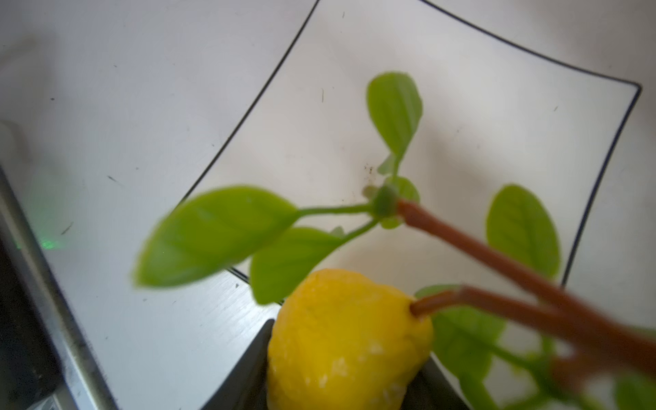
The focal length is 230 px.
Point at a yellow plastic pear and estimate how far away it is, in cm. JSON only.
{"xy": [344, 376], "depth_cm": 5.9}
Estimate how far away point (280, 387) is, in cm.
6.5
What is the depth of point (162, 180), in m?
0.161
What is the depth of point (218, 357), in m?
0.142
